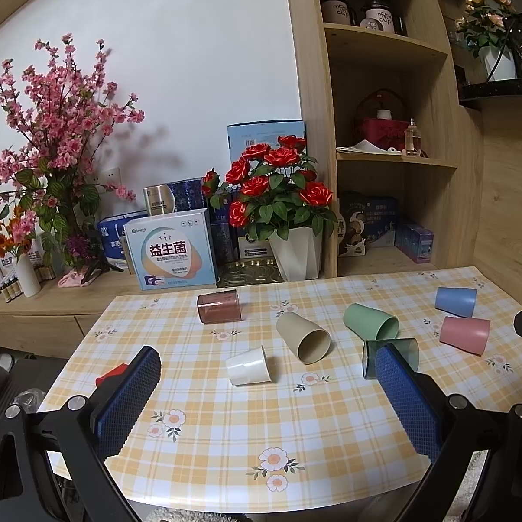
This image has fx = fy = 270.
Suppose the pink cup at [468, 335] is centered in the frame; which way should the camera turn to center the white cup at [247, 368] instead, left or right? left
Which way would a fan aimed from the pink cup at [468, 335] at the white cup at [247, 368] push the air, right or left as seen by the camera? left
